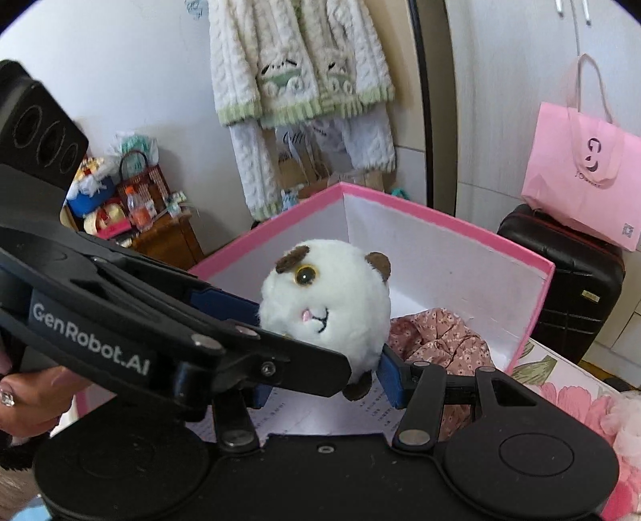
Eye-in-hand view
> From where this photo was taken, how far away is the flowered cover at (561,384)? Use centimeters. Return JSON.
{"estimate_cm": 19.1}
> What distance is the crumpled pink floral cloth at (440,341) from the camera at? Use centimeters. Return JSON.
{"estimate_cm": 20.3}
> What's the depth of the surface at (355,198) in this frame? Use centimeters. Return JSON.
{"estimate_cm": 27.1}
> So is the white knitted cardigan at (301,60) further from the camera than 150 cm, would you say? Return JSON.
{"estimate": false}
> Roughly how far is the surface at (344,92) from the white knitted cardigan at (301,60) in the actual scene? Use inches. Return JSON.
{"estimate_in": 7.4}
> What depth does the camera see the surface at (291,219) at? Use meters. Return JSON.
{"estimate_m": 0.254}
